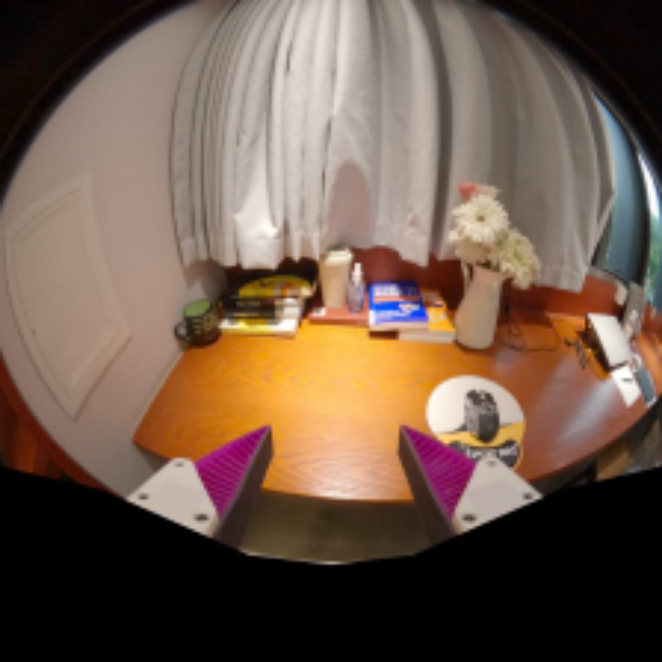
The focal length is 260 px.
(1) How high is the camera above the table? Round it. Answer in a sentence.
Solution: The lens's height over the table is 41 cm.
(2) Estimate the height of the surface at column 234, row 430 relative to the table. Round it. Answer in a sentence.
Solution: The surface at column 234, row 430 is 0 cm above the table.
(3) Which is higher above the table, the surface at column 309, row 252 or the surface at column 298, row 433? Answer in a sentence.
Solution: The one that's higher is the surface at column 309, row 252.
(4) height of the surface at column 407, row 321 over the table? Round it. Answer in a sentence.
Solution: Measured up from the table, the surface at column 407, row 321 is at 6 cm.
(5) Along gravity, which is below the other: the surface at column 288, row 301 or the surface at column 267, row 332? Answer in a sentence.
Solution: The one that's lower is the surface at column 267, row 332.
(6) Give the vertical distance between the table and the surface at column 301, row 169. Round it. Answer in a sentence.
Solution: Relative to the table, the height of the surface at column 301, row 169 is 40 cm.
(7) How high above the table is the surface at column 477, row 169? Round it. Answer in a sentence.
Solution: Relative to the table, the height of the surface at column 477, row 169 is 43 cm.
